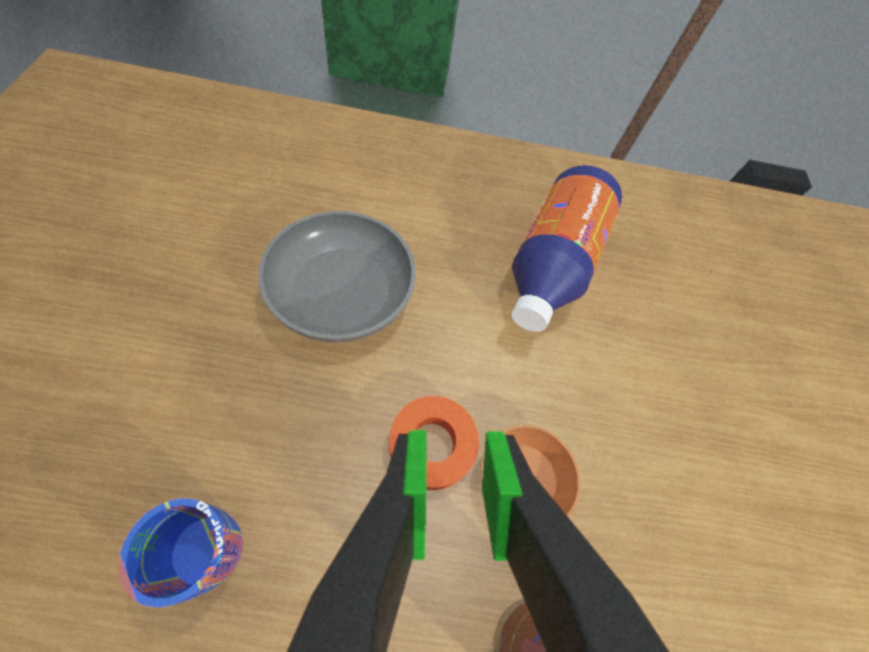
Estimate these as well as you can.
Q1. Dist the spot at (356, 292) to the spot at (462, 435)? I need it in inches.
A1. about 6 inches

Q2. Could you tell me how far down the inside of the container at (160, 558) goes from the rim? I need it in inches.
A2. about 2 inches

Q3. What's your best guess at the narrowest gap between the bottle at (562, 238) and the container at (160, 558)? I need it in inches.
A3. about 10 inches

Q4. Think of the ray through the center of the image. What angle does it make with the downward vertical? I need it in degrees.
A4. about 28°

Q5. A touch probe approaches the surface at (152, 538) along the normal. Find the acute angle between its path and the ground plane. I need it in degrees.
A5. about 2°

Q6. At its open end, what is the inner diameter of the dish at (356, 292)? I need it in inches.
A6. about 5 inches

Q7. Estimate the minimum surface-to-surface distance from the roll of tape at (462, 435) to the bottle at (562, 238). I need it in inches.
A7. about 3 inches

